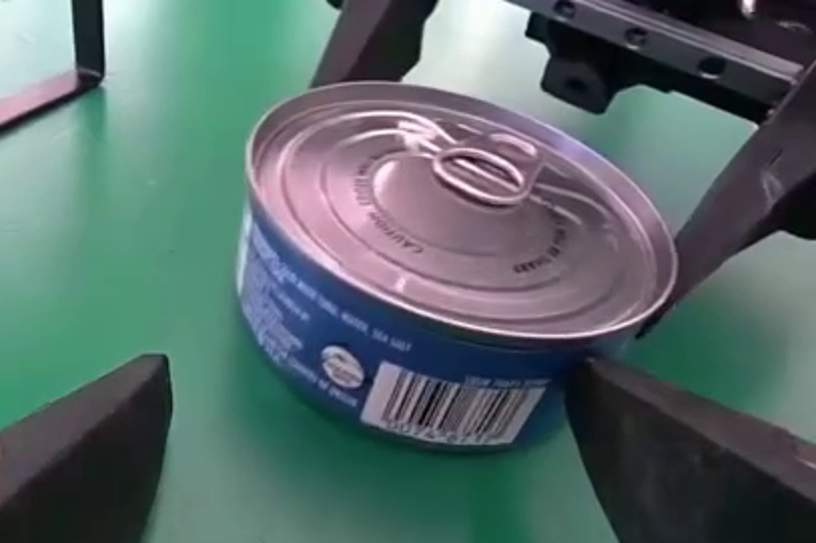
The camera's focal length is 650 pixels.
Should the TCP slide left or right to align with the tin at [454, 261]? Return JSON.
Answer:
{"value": "right"}
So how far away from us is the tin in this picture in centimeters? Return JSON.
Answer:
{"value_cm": 11}
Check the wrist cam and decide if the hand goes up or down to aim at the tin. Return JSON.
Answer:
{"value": "up"}
